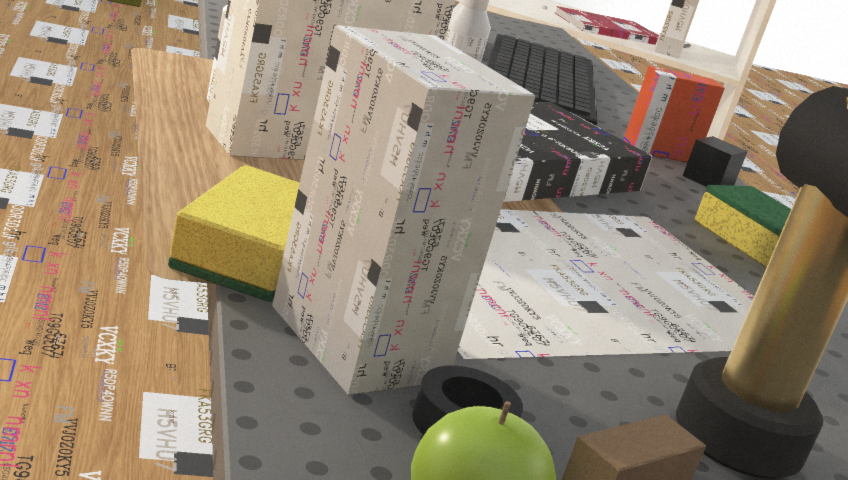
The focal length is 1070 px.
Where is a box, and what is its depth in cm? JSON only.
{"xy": [397, 205], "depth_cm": 50.0}
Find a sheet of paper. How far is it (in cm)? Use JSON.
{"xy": [597, 291], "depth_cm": 74.2}
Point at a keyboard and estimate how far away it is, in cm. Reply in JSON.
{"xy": [547, 74], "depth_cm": 123.9}
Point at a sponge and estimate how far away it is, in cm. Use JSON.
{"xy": [743, 219], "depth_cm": 89.2}
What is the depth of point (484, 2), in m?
1.11
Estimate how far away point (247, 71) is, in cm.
77.3
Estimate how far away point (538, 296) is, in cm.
70.9
